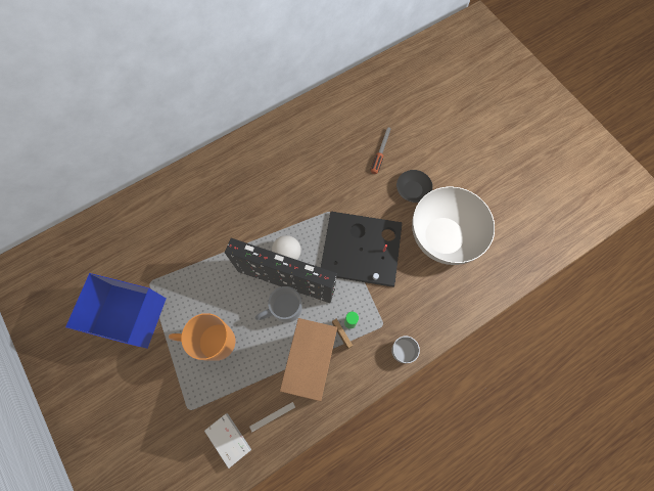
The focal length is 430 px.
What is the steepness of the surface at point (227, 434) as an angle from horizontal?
0 degrees.
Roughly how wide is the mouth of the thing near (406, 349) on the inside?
53 mm.
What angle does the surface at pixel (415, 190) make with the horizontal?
1 degree.
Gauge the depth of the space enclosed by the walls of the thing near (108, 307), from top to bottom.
100 mm.
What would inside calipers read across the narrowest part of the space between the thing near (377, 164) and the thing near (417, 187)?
53 mm.
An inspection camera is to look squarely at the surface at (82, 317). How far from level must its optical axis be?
0 degrees.
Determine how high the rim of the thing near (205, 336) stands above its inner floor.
109 mm.
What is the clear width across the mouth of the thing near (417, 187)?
86 mm.
